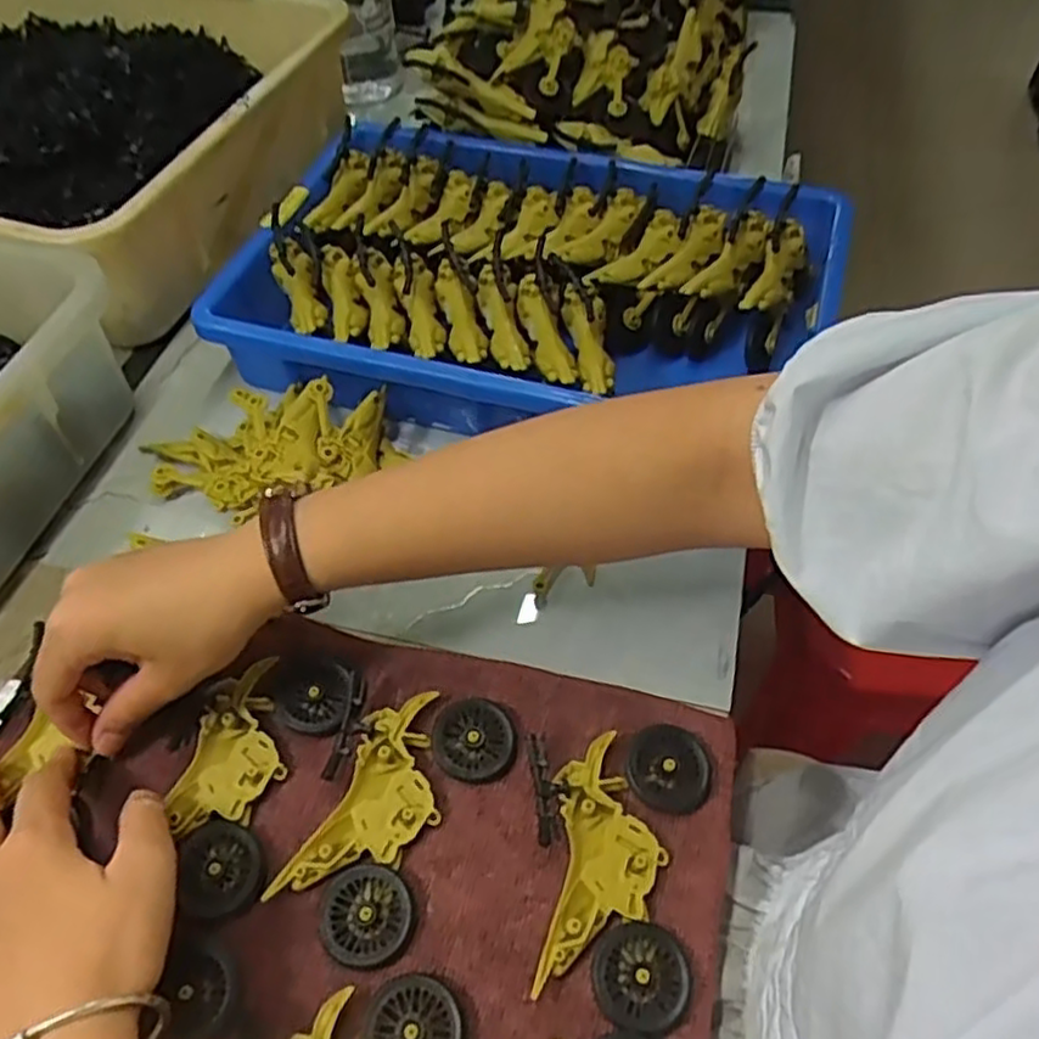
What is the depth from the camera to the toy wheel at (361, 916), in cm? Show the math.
Opposite edges: (367, 863), (367, 970)
Real size parallel to the image plane ≈ 4.3 cm
Size in the image = 970 - 863 = 107 px
Focal length ≈ 810 px
Depth = focal length * real size / size in the image = 810 * 4.3 / 107 = 32.6 cm
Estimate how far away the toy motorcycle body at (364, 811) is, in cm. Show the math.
Opposite edges: (438, 692), (262, 901)
Real size parallel to the image plane ≈ 12.0 cm
Size in the image = sqrt((438 - 262)^2 + (901 - 692)^2) = 273 px
Depth = focal length * real size / size in the image = 810 * 12.0 / 273 = 35.6 cm
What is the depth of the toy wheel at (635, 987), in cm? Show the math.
Opposite edges: (648, 922), (648, 1038)
Real size parallel to the image plane ≈ 4.5 cm
Size in the image = 1038 - 922 = 116 px
Depth = focal length * real size / size in the image = 810 * 4.5 / 116 = 31.4 cm
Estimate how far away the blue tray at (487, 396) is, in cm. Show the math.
Opposite edges: (238, 252), (815, 335)
Real size parallel to the image plane ≈ 38.2 cm
Size in the image = sqrt((815 - 238)^2 + (335 - 252)^2) = 583 px
Depth = focal length * real size / size in the image = 810 * 38.2 / 583 = 53.1 cm
